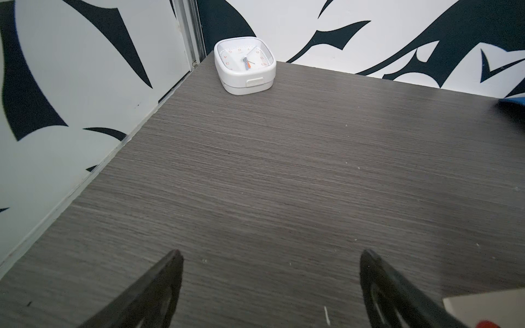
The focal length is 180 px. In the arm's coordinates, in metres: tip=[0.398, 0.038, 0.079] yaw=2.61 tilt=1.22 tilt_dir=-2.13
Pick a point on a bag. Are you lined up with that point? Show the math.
Bag: at (482, 307)
Where the gripper would land if lowered vertically: (262, 289)
Error right in the image ≈ 0.164 m
Error up in the image ≈ -0.013 m
Image right, in the arm's axes = (cos(yaw), sin(yaw)) = (cos(2.61), sin(2.61)) = (-0.862, 0.507)
Image up, in the arm's axes = (-sin(yaw), cos(yaw)) = (-0.507, -0.862)
Move = error right * image right + error up * image up = 0.164 * (-0.862, 0.507) + (-0.013) * (-0.507, -0.862) = (-0.135, 0.094) m
New position = tip + move = (0.398, 0.038) + (-0.135, 0.094) = (0.263, 0.132) m
Distance to move = sqrt((-0.135)^2 + 0.094^2) = 0.165 m
Lined up (within 0.02 m)? 0.165 >= 0.02, so no
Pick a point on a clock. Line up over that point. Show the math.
Clock: at (244, 66)
Where the gripper would land if lowered vertically: (262, 289)
Error right in the image ≈ -0.033 m
Error up in the image ≈ 0.269 m
Image right, in the arm's axes = (cos(yaw), sin(yaw)) = (cos(2.61), sin(2.61)) = (-0.862, 0.507)
Image up, in the arm's axes = (-sin(yaw), cos(yaw)) = (-0.507, -0.862)
Move = error right * image right + error up * image up = -0.033 * (-0.862, 0.507) + 0.269 * (-0.507, -0.862) = (-0.108, -0.249) m
New position = tip + move = (0.398, 0.038) + (-0.108, -0.249) = (0.290, -0.211) m
Distance to move = sqrt((-0.108)^2 + (-0.249)^2) = 0.271 m
Lined up before the move (within 0.02 m)? 0.271 >= 0.02, so no
